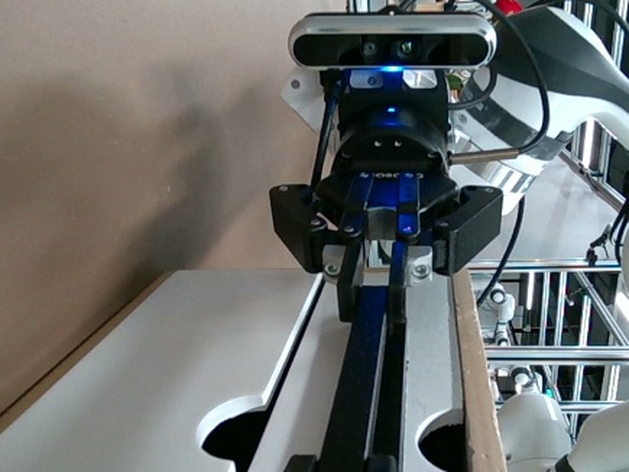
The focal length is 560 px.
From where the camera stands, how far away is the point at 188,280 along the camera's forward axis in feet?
1.210

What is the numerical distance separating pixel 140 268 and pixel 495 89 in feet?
0.940

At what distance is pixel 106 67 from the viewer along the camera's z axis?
1.105ft

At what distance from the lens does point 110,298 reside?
334mm

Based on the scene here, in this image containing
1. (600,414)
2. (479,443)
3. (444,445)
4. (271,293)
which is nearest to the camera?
(479,443)

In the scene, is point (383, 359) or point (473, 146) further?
point (473, 146)

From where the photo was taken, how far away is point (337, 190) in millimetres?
316

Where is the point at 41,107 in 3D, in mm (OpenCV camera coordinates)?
(-128, -60, 282)

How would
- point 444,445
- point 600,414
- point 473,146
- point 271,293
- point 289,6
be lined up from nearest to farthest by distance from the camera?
point 444,445, point 271,293, point 473,146, point 600,414, point 289,6

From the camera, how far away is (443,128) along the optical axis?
1.110ft

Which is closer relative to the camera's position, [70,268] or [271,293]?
[70,268]

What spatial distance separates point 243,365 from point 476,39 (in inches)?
7.83

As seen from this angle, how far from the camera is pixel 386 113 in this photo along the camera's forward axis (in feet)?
1.071

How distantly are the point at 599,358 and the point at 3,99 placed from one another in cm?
145.6

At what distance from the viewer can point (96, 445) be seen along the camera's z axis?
0.740 ft

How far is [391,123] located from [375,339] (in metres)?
0.147

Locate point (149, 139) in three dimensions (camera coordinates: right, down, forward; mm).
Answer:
(-107, -62, 385)

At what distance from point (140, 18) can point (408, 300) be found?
24.7 centimetres

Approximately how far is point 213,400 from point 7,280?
0.103m

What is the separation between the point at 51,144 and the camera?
28.7cm

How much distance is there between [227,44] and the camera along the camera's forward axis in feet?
1.772

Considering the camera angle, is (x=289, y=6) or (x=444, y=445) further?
(x=289, y=6)

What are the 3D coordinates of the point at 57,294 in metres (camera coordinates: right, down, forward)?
(-0.125, 0.029, 0.287)
